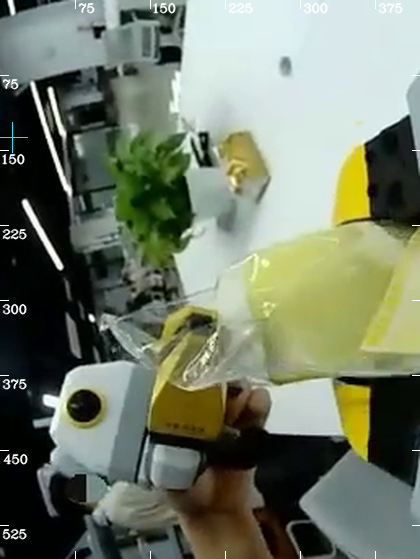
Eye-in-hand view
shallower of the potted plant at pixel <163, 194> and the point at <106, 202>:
potted plant at pixel <163, 194>
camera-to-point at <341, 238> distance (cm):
8.3
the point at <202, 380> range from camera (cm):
9.3
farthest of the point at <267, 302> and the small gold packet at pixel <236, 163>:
small gold packet at pixel <236, 163>
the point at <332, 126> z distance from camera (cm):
44.7
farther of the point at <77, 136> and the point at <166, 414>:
point at <77, 136>
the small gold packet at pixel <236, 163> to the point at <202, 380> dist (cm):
65.4
